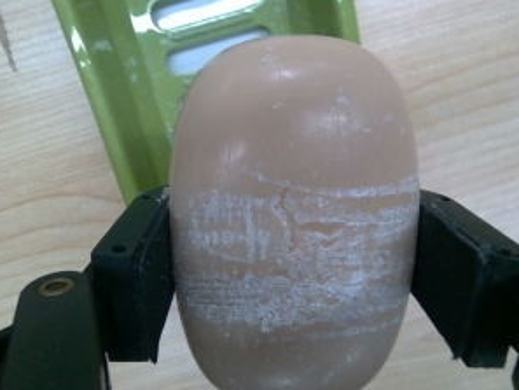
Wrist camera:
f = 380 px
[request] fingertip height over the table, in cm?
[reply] 6.2 centimetres.
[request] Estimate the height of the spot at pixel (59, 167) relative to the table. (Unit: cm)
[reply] 0.0 centimetres.
